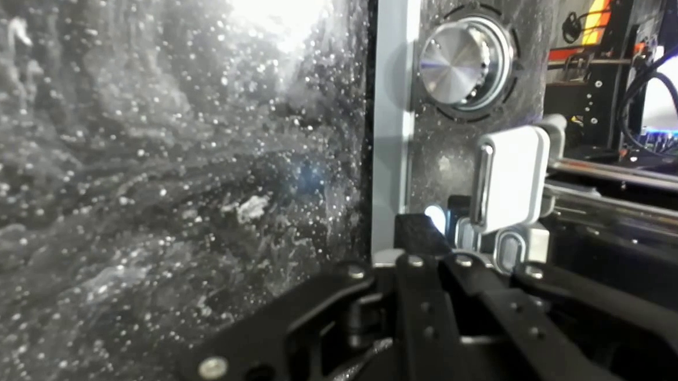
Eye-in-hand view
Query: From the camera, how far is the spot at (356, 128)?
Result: That's 194 mm.
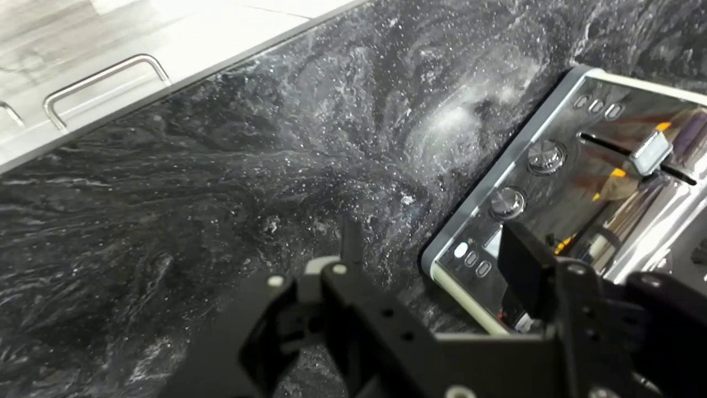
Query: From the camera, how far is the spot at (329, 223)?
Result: That's 384 mm.
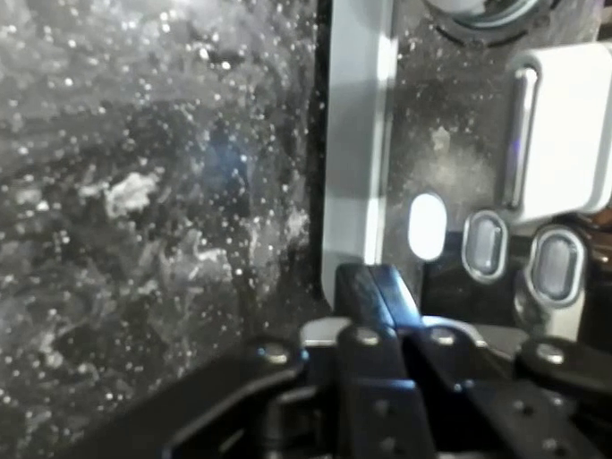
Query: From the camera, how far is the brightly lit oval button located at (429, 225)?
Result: That's 167 mm.
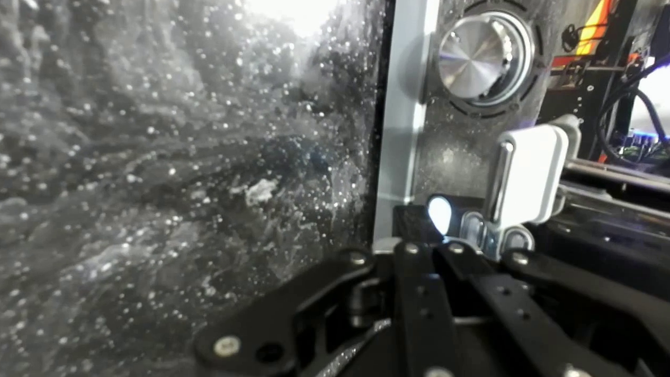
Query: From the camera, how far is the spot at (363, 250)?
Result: That's 122 mm.
